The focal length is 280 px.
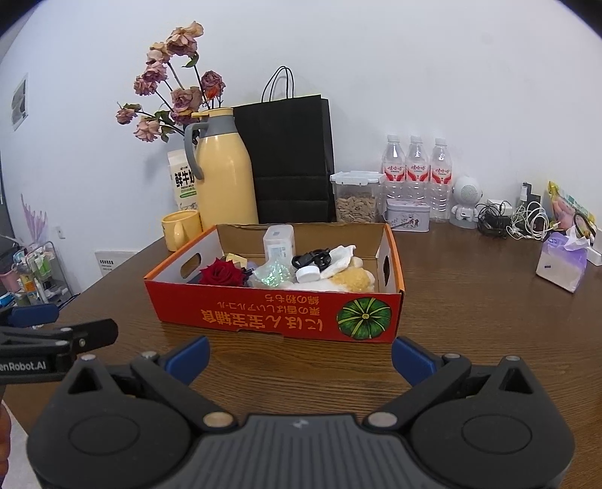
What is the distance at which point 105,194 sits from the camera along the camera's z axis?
3.316 feet

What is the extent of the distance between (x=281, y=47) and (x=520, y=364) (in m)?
0.870

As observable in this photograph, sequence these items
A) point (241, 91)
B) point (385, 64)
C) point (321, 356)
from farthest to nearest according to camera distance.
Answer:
point (241, 91) → point (385, 64) → point (321, 356)

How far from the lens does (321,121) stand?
58.8 centimetres

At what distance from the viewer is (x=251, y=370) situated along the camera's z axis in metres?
0.290

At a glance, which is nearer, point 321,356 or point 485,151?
point 321,356

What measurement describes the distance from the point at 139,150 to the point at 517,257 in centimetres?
124.7

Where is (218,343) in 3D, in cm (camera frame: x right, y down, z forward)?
(-10.5, 9.0, 33.4)

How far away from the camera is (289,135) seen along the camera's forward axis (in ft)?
2.079

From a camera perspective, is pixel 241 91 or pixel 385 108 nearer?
pixel 385 108

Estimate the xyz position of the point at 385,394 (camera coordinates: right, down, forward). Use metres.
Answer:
(0.083, 0.121, 0.248)

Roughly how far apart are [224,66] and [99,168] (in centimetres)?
75.2

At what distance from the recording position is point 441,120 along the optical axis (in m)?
0.605

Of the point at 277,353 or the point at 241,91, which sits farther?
the point at 241,91

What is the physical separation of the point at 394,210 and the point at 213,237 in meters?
0.413

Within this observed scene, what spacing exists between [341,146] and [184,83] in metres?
0.572

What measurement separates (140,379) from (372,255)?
1.559 feet

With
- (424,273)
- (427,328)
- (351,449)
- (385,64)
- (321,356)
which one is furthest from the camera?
(385,64)

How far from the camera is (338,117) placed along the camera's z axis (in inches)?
26.74

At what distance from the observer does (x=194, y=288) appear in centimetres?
32.3

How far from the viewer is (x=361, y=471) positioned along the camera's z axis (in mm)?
40

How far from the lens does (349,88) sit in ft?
2.071

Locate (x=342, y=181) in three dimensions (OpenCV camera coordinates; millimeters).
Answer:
(96, -211, 629)
